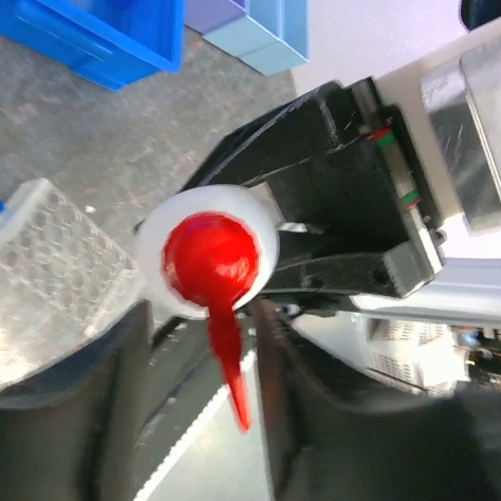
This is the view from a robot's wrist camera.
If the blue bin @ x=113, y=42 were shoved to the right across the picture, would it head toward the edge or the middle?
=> The middle.
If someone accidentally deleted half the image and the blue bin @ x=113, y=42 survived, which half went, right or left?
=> Right.
